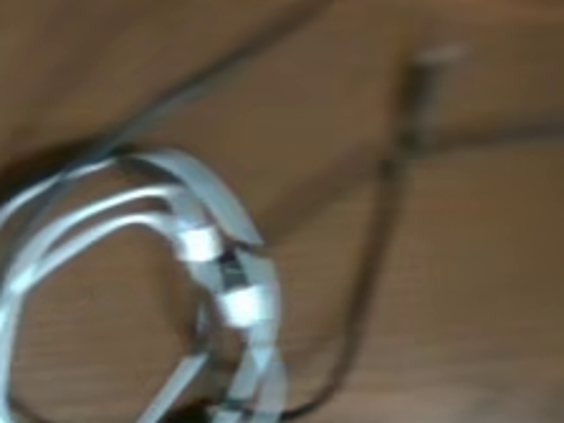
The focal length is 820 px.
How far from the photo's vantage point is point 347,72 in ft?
1.127

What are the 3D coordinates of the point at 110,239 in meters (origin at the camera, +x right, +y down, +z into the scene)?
(-0.060, 0.010, 0.282)

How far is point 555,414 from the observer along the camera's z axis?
473mm

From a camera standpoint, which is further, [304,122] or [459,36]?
[459,36]

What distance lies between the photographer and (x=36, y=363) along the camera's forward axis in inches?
10.61

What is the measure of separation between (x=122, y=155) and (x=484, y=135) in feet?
0.626

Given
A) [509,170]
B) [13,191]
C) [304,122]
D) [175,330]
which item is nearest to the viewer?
[13,191]

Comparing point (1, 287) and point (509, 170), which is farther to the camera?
point (509, 170)

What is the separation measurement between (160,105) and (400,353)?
0.561ft

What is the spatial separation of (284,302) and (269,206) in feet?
0.134

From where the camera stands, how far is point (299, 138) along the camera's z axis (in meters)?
0.331

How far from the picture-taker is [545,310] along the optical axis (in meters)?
0.453

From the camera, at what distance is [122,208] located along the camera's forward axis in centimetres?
28.4

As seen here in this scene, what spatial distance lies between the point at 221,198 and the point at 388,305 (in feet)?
0.350

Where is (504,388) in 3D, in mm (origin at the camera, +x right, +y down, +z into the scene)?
(115, 93, 439)

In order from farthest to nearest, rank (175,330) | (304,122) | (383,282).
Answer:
(383,282)
(304,122)
(175,330)

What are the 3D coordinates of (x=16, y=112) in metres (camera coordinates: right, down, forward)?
(-0.085, -0.031, 0.256)

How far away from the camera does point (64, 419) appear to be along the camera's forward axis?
278 mm

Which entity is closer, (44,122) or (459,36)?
(44,122)

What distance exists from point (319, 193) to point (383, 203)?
37mm

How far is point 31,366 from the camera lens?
26.8cm

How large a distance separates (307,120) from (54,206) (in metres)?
0.112

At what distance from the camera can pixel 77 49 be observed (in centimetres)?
26.7
